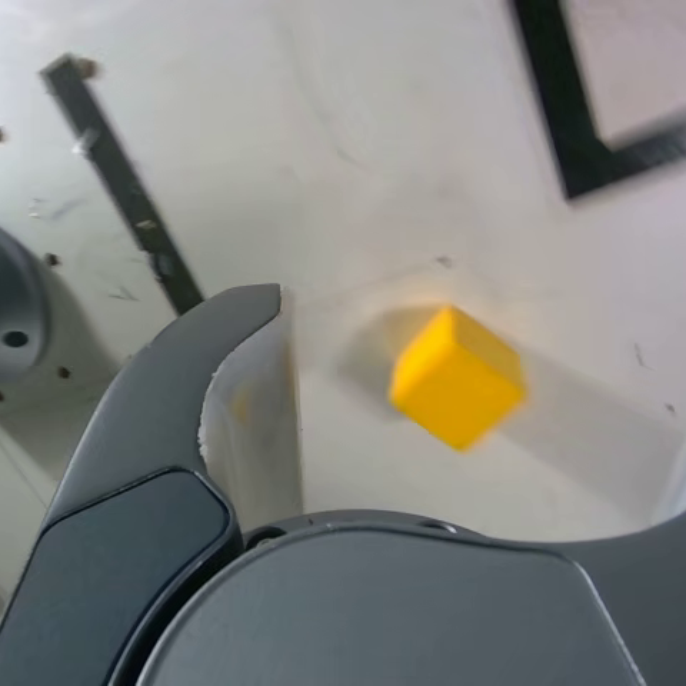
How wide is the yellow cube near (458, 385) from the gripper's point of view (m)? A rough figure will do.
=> 0.05 m
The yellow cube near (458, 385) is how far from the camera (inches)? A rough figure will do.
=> 9 in
